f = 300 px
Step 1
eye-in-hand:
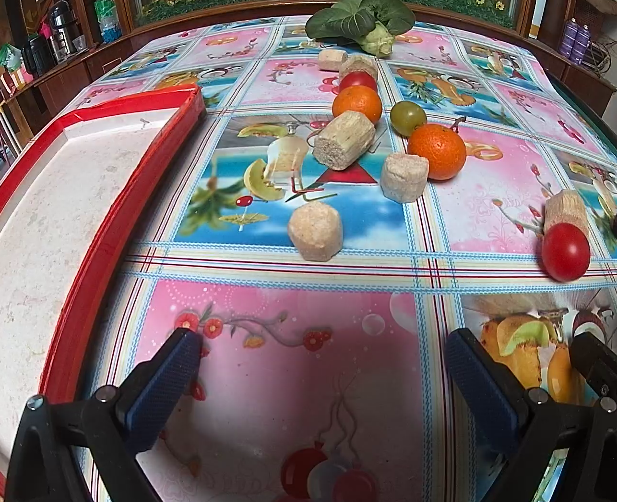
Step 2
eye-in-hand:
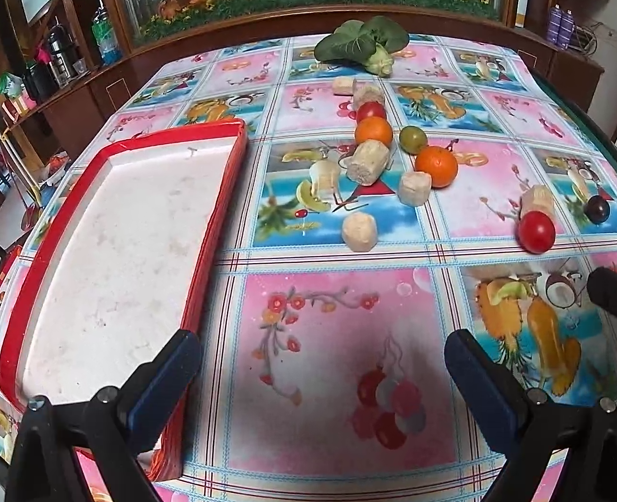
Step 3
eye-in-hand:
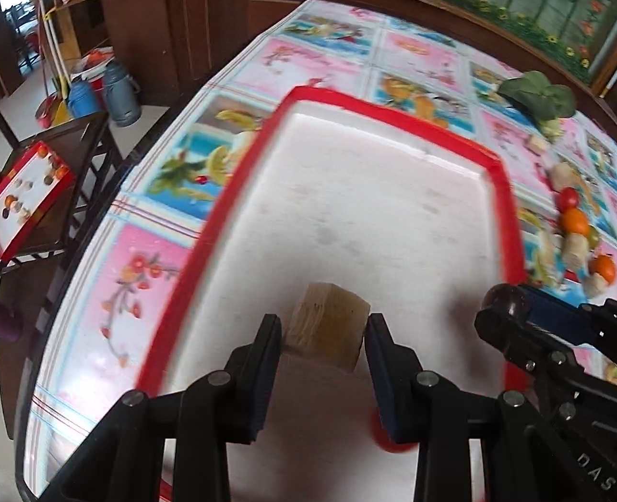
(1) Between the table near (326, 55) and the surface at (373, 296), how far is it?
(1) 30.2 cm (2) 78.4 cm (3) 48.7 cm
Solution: (1)
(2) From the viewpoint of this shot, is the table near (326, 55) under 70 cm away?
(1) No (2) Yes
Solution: (2)
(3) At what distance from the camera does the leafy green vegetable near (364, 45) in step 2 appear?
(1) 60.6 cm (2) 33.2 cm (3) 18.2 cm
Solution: (2)
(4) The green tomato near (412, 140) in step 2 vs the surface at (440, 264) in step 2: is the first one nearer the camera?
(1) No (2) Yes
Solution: (1)
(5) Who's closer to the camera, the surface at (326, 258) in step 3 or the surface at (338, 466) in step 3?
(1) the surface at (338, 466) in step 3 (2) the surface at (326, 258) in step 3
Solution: (1)
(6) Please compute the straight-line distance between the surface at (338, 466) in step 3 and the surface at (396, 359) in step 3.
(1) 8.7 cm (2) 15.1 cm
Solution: (1)
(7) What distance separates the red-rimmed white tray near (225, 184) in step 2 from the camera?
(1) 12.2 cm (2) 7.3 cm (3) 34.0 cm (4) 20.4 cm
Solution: (4)
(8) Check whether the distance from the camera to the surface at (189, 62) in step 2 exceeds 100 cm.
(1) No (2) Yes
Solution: (1)
